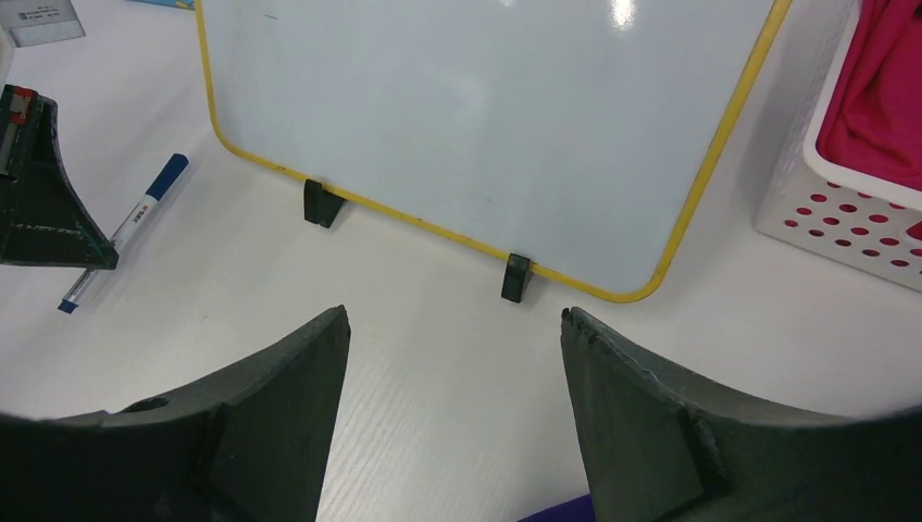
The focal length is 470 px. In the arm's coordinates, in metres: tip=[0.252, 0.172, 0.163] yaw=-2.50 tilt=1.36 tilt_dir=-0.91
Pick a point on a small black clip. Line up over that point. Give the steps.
Small black clip: pixel (321, 201)
Spot straight below the gripper: (485, 404)
Offset right in the image ≈ -0.112 m
Offset up in the image ≈ 0.139 m
Image right, in the arm's axes = (cos(yaw), sin(yaw)) = (cos(-2.50), sin(-2.50)) = (-0.801, -0.598)
Image up, in the arm's axes = (-sin(yaw), cos(yaw)) = (0.598, -0.801)
Move = offset right × image right + offset up × image up = -0.112 × (-0.801, -0.598) + 0.139 × (0.598, -0.801) = (0.173, -0.044) m
New position = tip + move = (0.252, 0.172) + (0.173, -0.044) = (0.425, 0.128) m
Distance to move = √(0.173² + (-0.044)²) = 0.179 m
Lined up before moving (within 0.02 m)? 0.179 ≥ 0.02, so no
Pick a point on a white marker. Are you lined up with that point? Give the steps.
White marker: pixel (177, 163)
Spot straight below the gripper: (485, 404)
Offset right in the image ≈ -0.243 m
Offset up in the image ≈ 0.190 m
Image right, in the arm's axes = (cos(yaw), sin(yaw)) = (cos(-2.50), sin(-2.50)) = (-0.801, -0.598)
Image up, in the arm's axes = (-sin(yaw), cos(yaw)) = (0.598, -0.801)
Move = offset right × image right + offset up × image up = -0.243 × (-0.801, -0.598) + 0.190 × (0.598, -0.801) = (0.308, -0.007) m
New position = tip + move = (0.252, 0.172) + (0.308, -0.007) = (0.560, 0.165) m
Distance to move = √(0.308² + (-0.007)²) = 0.308 m
Lined up (within 0.02 m)? 0.308 ≥ 0.02, so no
